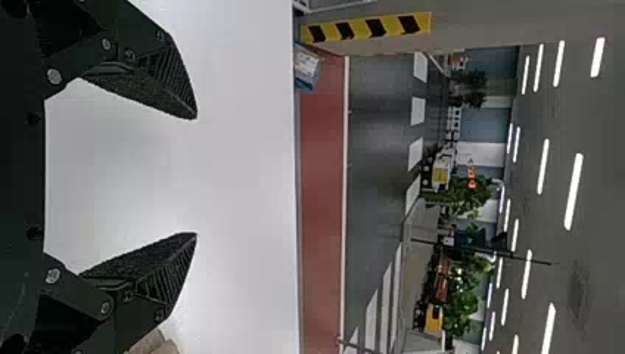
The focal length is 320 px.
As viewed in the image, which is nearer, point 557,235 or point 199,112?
point 199,112

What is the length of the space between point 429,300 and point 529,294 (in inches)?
128.46

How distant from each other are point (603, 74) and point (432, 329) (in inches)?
250.60

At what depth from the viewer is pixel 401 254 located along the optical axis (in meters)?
6.525

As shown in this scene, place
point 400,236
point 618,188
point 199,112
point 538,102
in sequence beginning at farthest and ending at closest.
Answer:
point 538,102 → point 400,236 → point 618,188 → point 199,112

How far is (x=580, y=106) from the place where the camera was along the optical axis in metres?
5.381

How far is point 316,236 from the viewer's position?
9.563ft

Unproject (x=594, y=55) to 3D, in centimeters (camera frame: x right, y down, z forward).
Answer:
(434.6, -185.6, 487.3)

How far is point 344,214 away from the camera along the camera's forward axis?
3.411 meters

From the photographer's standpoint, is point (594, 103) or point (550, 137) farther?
point (550, 137)

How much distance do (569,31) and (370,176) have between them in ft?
8.416

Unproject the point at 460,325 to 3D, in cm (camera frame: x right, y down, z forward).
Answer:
(449.3, 454.2, 961.6)

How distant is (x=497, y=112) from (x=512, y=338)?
8994mm

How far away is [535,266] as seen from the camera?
6958 millimetres

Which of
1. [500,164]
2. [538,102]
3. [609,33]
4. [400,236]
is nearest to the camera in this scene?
[609,33]

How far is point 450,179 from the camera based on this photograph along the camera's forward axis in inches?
368.14

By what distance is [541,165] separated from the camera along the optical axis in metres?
7.469

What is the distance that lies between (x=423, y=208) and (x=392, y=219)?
329.0 cm

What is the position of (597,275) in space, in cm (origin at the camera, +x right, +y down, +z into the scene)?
(367.6, 128.2, 407.8)

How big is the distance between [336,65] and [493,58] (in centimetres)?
1287.4

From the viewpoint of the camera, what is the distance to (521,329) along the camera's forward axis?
24.376ft

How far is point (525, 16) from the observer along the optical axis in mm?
1565

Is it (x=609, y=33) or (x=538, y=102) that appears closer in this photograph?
(x=609, y=33)
